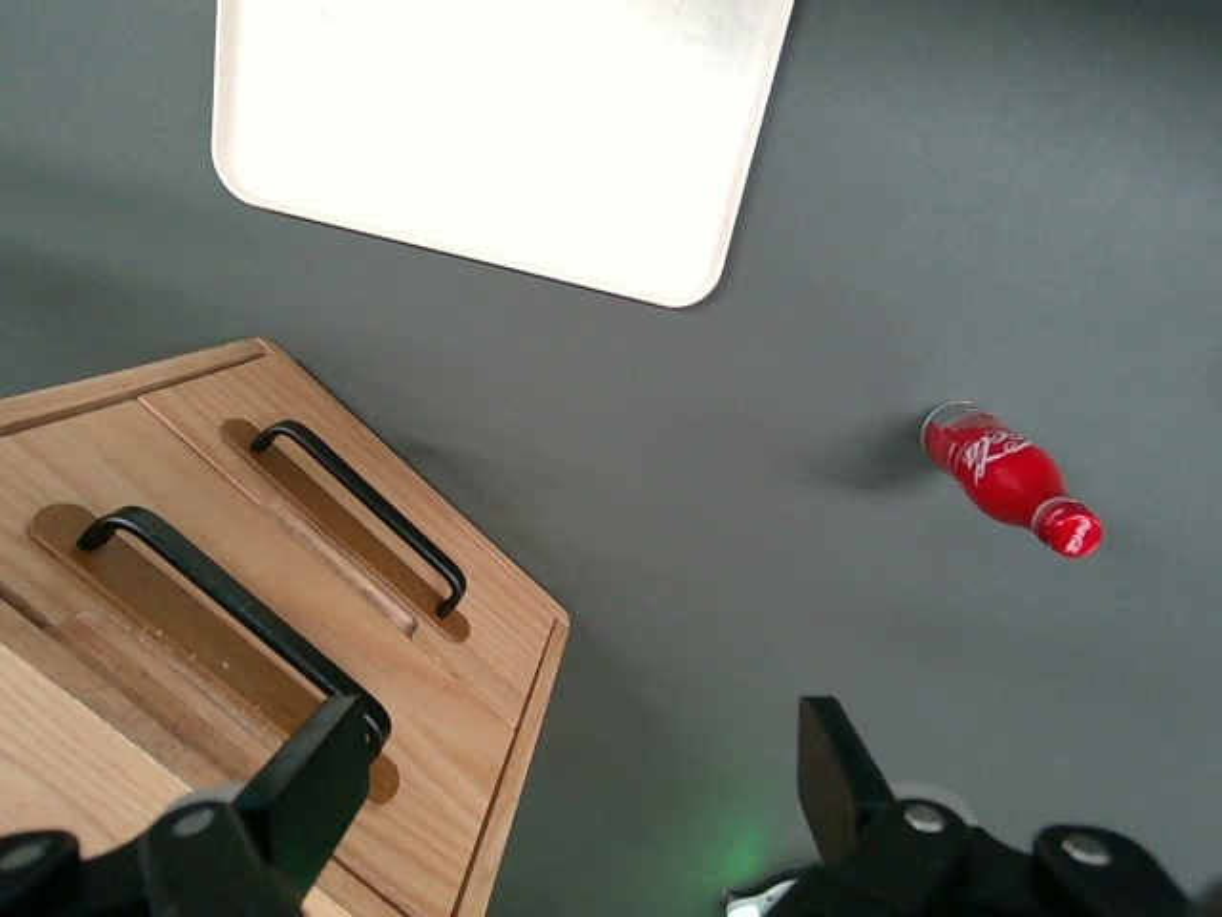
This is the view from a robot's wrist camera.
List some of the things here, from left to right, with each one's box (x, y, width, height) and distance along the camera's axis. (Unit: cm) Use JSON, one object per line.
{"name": "wooden drawer cabinet", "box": [0, 340, 567, 575], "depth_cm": 31.7}
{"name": "white tray", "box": [212, 0, 580, 308], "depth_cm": 51.9}
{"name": "red soda bottle", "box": [922, 401, 182, 157], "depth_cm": 43.7}

